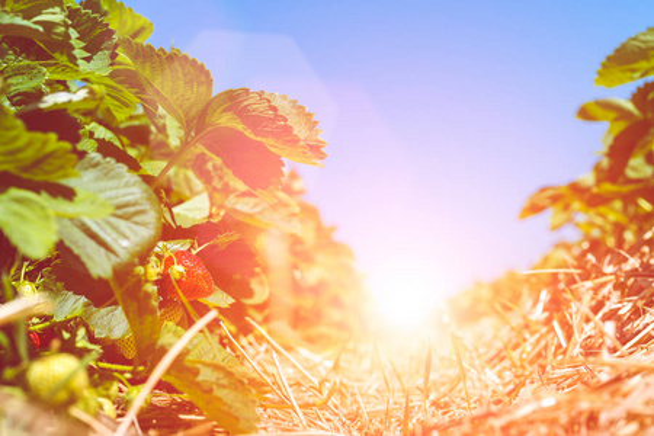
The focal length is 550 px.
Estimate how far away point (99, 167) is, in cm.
25.8
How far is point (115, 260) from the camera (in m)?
0.251
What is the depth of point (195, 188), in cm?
38.7
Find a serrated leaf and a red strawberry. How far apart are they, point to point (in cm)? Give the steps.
Serrated leaf: at (268, 122), depth ≈ 31.6 cm
Red strawberry: at (186, 276), depth ≈ 31.3 cm
Difference in the image plane ≈ 9.9 cm
Depth difference = 31.6 − 31.3 = 0.3 cm
Distance = √(difference in the image plane² + depth difference²) = √(9.9² + 0.3²) = 9.9 cm
